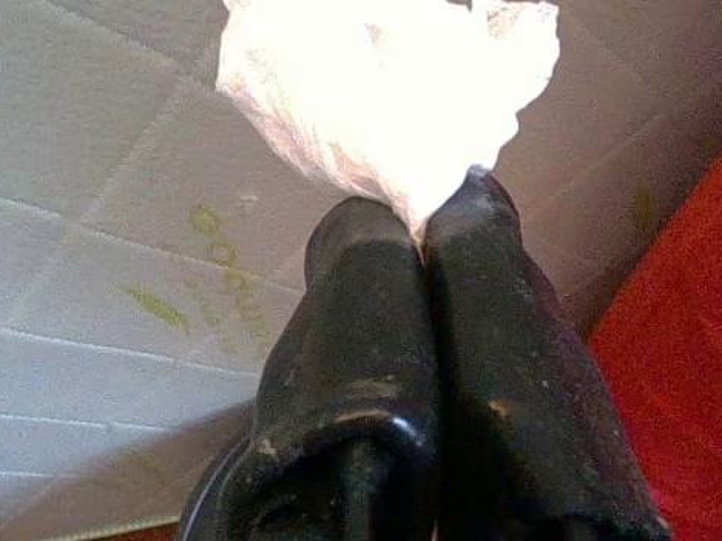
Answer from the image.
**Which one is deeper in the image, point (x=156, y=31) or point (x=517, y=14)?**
Point (x=156, y=31)

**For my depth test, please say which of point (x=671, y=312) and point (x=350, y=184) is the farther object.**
Point (x=671, y=312)

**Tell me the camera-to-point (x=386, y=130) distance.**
Approx. 3.2 in

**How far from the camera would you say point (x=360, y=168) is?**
Approx. 3.2 in

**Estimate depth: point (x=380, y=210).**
Approx. 3.2 in

